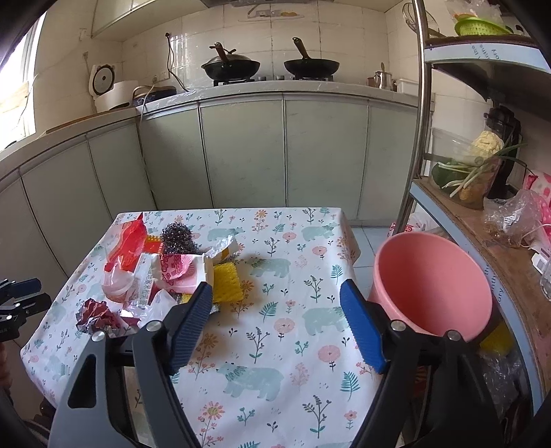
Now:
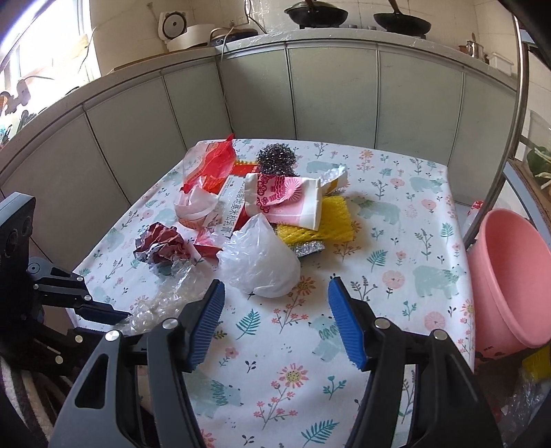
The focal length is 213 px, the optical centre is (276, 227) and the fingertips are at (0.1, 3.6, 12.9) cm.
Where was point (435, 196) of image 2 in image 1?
[326, 241]
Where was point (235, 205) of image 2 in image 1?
[148, 280]
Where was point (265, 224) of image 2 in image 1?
[167, 298]
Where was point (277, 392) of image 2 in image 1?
[204, 424]
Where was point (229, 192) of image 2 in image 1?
[142, 268]
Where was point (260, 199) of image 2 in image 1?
[165, 275]
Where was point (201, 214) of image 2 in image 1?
[122, 290]
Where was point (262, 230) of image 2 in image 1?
[164, 303]
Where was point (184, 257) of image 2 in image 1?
[114, 328]
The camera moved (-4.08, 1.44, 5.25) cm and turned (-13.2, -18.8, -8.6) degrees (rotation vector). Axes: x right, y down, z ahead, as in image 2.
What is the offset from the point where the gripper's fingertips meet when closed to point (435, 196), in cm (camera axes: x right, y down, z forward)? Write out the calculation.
Match in image 1: (326, 241)
Lens distortion: too large to triangulate
Depth by eye ≈ 24.0 cm
Right of the camera ≈ 22.9 cm
Down from the camera ≈ -4.5 cm
From the fingertips = (right, down, depth) − fingertips = (22.9, -4.5, 24.0) − (0.1, 3.6, 12.9) = (22.8, -8.1, 11.1) cm
If I closed now, would that point be between the fingertips? no
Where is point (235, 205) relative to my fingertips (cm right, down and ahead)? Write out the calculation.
Match in image 1: (148, 280)
Lens distortion: too large to triangulate
Depth by eye ≈ 23.6 cm
Right of the camera = (x − centre x) × depth / focal length = (235 − 276) × 23.6 / 213 = -4.5 cm
Down from the camera = (y − centre y) × depth / focal length = (205 − 227) × 23.6 / 213 = -2.4 cm
From the fingertips = (right, down, depth) − fingertips = (-4.5, -2.4, 23.6) − (0.1, 3.6, 12.9) = (-4.6, -6.0, 10.7) cm
If I closed now, would that point be between the fingertips? no
